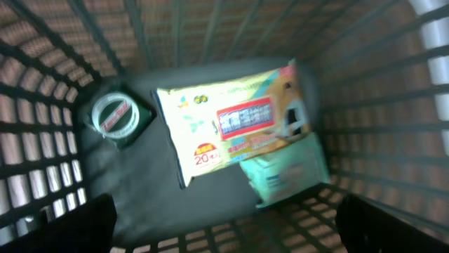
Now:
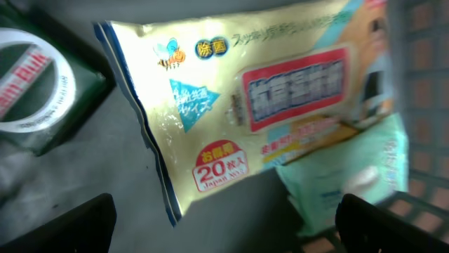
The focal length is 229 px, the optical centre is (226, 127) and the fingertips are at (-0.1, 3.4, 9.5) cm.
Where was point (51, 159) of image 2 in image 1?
[122, 155]
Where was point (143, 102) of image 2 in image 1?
[169, 123]
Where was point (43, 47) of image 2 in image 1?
[128, 100]
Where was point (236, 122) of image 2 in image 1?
[214, 134]
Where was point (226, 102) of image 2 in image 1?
[208, 124]
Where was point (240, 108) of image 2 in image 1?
[215, 127]
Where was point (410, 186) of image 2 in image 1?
[330, 179]
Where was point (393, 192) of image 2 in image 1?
[317, 182]
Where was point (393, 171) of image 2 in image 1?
[315, 168]
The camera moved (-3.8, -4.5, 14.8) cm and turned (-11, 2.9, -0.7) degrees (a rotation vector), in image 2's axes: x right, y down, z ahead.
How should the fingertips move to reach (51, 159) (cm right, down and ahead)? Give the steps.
In image 1: (122, 155)
Lens distortion: small
With the camera's turn undone = (122, 155) rotated by (11, -2.9, 0.7) degrees = (108, 110)
Disparity in x = 108 - 51 = 57 px
Pixels from centre = 108 - 226 = -118 px
Depth = (focal length · move right - pixels from centre · move ahead) / disparity = (229 · (-3.8) - (-118) · 14.8) / 57 = (-870.2 - (-1746.4)) / 57 = 876.2 / 57 = 15.4 cm
Right of the camera = (x - centre x) · depth / focal length = (51 - 226) · 15.4 / 229 = -11.8 cm
Down from the camera = (y - centre y) · depth / focal length = (159 - 127) · 15.4 / 229 = 2.2 cm
From the fingertips = (right, down, depth) - fingertips = (-11.8, 2.2, 15.4) - (-0.1, 3.4, 9.5) = (-11.7, -1.2, 5.9) cm
If I closed now, would that point be between the fingertips? no
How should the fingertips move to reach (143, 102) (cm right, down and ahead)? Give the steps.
In image 1: (169, 123)
Lens distortion: small, but there's too little parallax to triangulate reliably
Depth by eye ≈ 14.1 cm
Right of the camera = (x - centre x) · depth / focal length = (143 - 226) · 14.1 / 229 = -5.1 cm
Down from the camera = (y - centre y) · depth / focal length = (102 - 127) · 14.1 / 229 = -1.5 cm
From the fingertips = (right, down, depth) - fingertips = (-5.1, -1.5, 14.1) - (-0.1, 3.4, 9.5) = (-5.0, -4.9, 4.6) cm
If I closed now, would that point be between the fingertips? no
